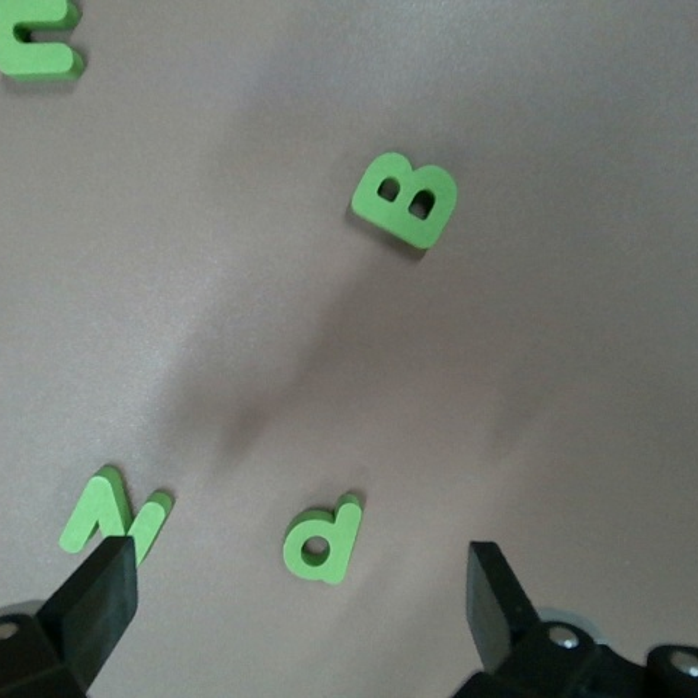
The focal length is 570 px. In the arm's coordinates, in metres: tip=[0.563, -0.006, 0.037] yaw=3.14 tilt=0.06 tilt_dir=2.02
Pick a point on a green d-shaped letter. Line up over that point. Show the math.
Green d-shaped letter: pixel (323, 540)
Where the gripper would land: (305, 514)
Error right in the image ~ 0.007 m
Error up in the image ~ -0.013 m
Image right, in the arm's axes = (cos(yaw), sin(yaw)) = (cos(3.14), sin(3.14)) = (-1.000, 0.002)
Image up, in the arm's axes = (-sin(yaw), cos(yaw)) = (-0.002, -1.000)
Move = error right * image right + error up * image up = 0.007 * (-1.000, 0.002) + (-0.013) * (-0.002, -1.000) = (-0.007, 0.013) m
Goal = tip + move = (0.563, -0.006) + (-0.007, 0.013) = (0.556, 0.007) m
Distance to move = sqrt((-0.007)**2 + 0.013**2) = 0.015 m
Lined up to begin with (within 0.02 m)? 0.015 < 0.02, so yes
